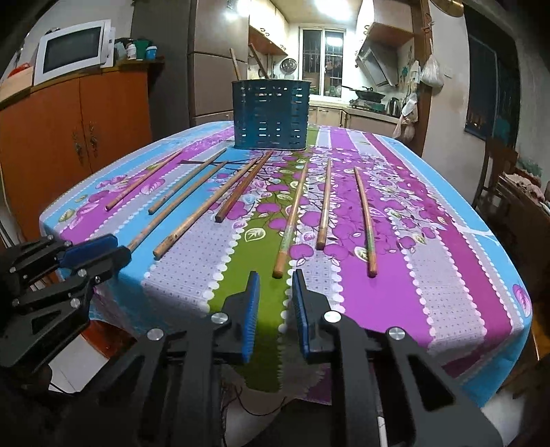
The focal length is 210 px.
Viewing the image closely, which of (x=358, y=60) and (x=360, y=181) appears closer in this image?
(x=360, y=181)

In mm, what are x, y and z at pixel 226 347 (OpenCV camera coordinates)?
(-18, 43, 65)

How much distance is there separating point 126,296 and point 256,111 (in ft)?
1.182

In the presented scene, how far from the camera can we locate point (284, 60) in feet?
8.995

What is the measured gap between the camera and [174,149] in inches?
17.04

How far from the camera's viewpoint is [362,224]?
194 mm

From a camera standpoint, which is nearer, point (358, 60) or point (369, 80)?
point (358, 60)

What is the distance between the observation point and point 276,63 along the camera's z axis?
2.800 m

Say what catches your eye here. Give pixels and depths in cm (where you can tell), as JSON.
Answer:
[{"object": "microwave", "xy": [72, 50]}, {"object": "green-tinted chopstick", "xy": [291, 220], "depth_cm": 18.8}, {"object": "orange cabinet", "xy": [69, 131]}]

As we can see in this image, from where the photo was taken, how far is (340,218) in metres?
0.201

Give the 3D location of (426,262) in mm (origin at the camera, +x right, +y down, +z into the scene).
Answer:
(131, 31, 149)

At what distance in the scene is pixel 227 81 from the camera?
3.299ft

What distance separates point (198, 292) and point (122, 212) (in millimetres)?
170

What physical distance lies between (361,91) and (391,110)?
483 millimetres

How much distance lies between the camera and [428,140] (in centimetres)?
115.2

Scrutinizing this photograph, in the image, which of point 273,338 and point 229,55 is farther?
point 229,55

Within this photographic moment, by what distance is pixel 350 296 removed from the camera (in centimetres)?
12.6

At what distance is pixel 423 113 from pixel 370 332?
1693 millimetres
